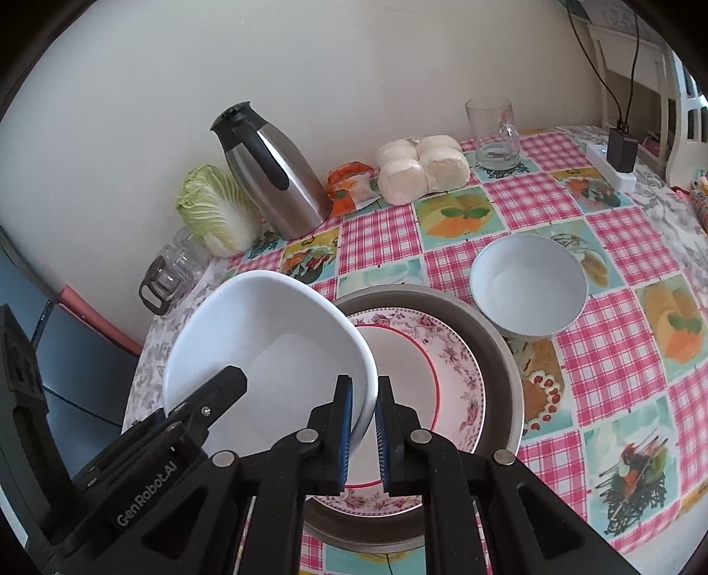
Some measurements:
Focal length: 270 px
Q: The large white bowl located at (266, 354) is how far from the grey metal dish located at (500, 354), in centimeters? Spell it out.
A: Seventeen centimetres.
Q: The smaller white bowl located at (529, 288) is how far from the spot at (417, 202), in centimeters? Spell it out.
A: Twenty-four centimetres.
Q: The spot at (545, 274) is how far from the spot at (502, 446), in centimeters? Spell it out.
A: Seventeen centimetres.
